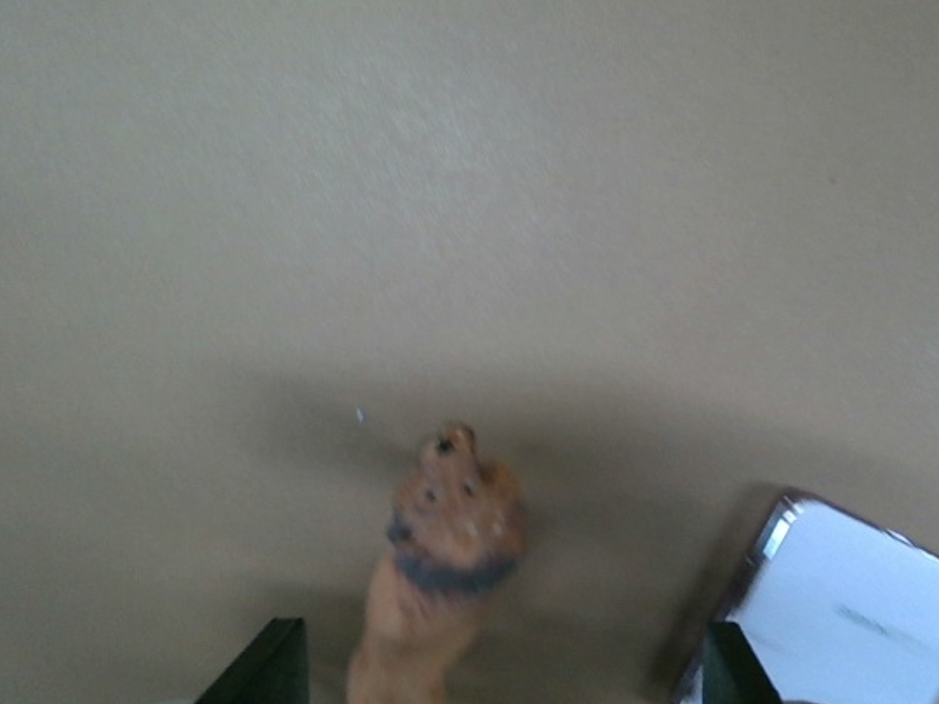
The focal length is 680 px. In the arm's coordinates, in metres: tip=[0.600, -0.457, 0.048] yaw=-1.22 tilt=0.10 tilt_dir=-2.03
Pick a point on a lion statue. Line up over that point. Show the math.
Lion statue: at (428, 609)
Where the gripper would land: (506, 592)
Offset right in the image ≈ -0.022 m
Offset up in the image ≈ -0.001 m
Image right, in the arm's axes = (cos(yaw), sin(yaw)) = (cos(-1.22), sin(-1.22)) = (0.344, -0.939)
Image up, in the arm's axes = (-sin(yaw), cos(yaw)) = (0.939, 0.344)
Move = offset right × image right + offset up × image up = -0.022 × (0.344, -0.939) + (-0.001) × (0.939, 0.344) = (-0.009, 0.020) m
Target = tip + move = (0.600, -0.457) + (-0.009, 0.020) = (0.591, -0.437) m
Distance to move = √((-0.009)² + 0.020²) = 0.022 m
Lined up to begin with (within 0.02 m)? 0.022 ≥ 0.02, so no
